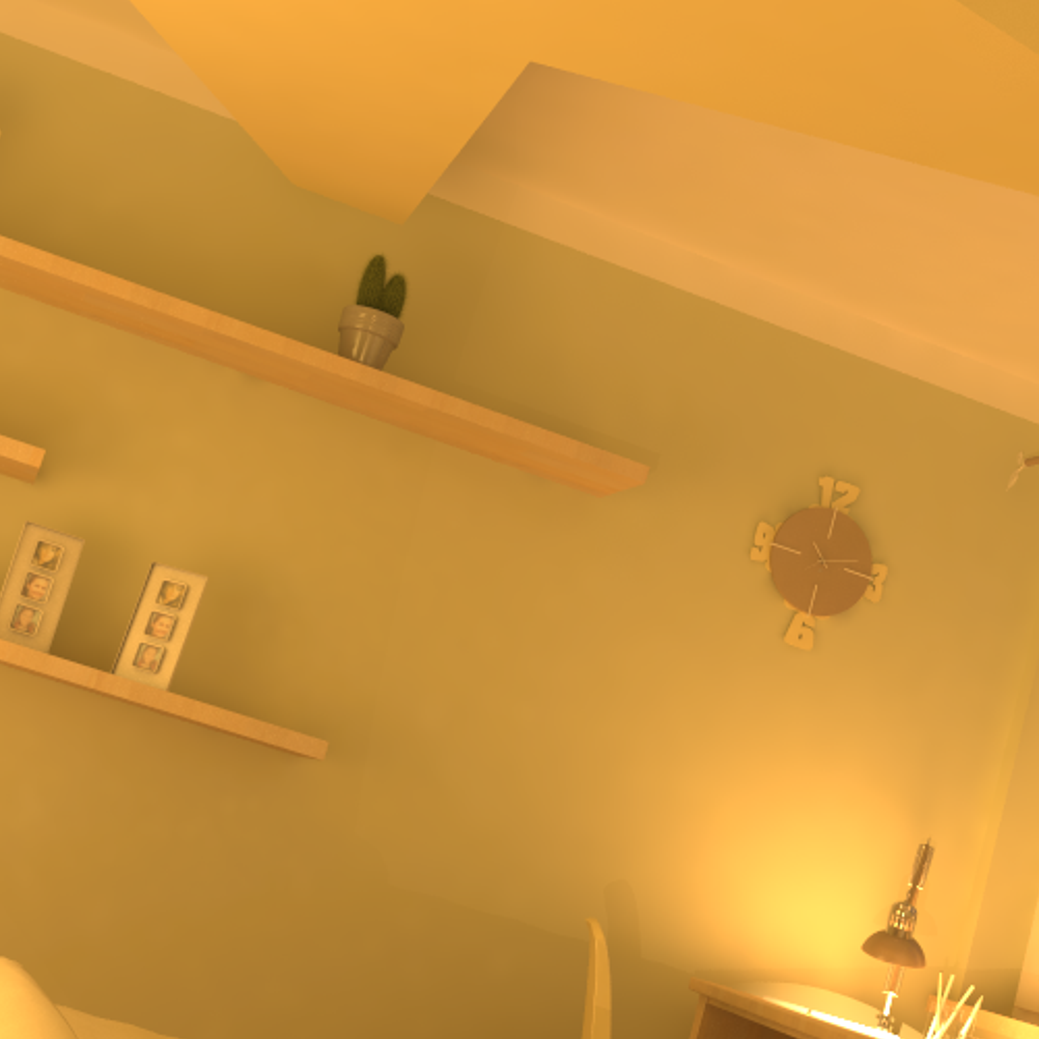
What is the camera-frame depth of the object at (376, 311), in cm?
415.4
